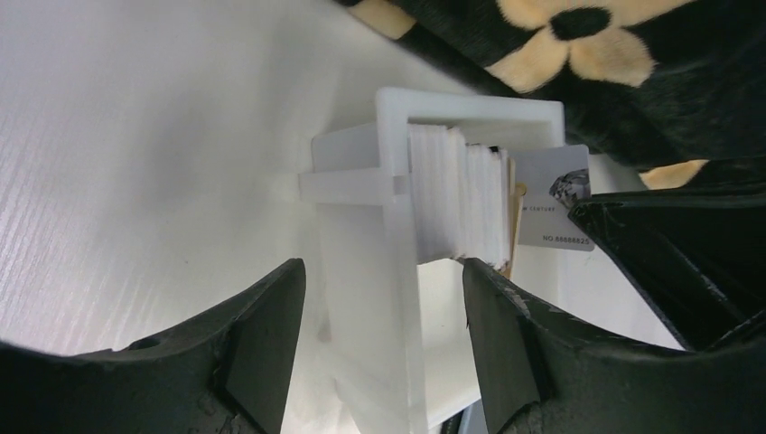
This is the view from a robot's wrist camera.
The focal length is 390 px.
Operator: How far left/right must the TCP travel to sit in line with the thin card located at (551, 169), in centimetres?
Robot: right 8.5 centimetres
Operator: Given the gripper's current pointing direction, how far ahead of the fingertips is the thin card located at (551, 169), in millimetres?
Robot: approximately 65 millimetres
